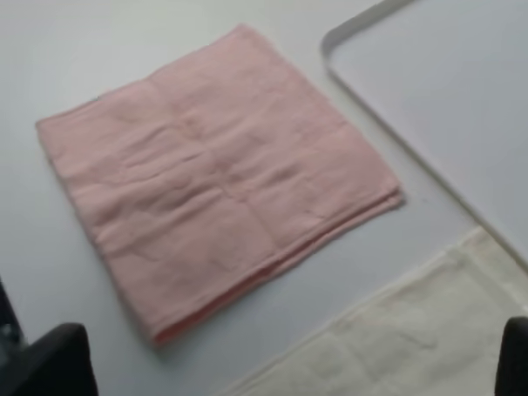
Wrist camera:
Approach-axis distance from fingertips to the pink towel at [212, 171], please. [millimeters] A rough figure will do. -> 333
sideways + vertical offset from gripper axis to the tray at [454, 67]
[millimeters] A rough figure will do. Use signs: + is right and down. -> [+161, -2]
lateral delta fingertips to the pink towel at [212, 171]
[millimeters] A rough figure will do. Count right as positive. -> -60
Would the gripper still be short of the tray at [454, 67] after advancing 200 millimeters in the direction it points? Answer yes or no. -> yes
